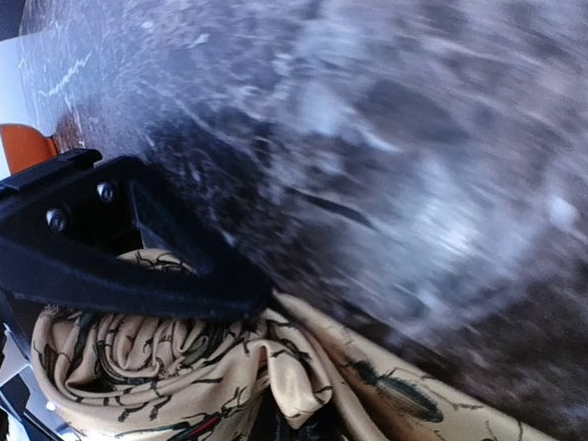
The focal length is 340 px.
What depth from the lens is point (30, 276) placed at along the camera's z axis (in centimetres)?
7.3

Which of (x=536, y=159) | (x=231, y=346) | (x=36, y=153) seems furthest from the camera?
(x=36, y=153)

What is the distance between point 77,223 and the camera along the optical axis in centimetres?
9.6

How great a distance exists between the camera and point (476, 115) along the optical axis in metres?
0.041

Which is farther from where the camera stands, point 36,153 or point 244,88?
point 36,153

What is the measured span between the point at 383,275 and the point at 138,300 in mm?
59

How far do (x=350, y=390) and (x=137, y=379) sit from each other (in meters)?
0.055

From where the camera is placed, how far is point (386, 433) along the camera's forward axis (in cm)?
6.9

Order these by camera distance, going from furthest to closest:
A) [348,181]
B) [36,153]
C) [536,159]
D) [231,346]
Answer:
[36,153], [231,346], [348,181], [536,159]

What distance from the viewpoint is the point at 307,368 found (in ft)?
0.245

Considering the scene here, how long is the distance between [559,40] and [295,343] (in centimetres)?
7.8

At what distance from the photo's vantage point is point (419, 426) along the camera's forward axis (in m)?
0.062

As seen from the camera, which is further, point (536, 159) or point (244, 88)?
point (244, 88)

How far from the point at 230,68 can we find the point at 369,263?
51 millimetres

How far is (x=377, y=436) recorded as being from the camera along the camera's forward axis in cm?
6.3

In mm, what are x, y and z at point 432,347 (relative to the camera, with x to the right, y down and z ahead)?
(27, 25, 60)

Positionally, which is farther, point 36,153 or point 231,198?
point 36,153

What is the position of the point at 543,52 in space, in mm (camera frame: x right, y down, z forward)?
(31, -21, 31)

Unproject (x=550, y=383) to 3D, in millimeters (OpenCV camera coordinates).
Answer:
(45, 28, 44)

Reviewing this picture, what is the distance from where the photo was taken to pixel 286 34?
5.7cm

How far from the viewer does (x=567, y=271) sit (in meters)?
0.038

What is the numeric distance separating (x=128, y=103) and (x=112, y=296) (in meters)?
0.077

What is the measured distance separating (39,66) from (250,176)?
0.336 meters
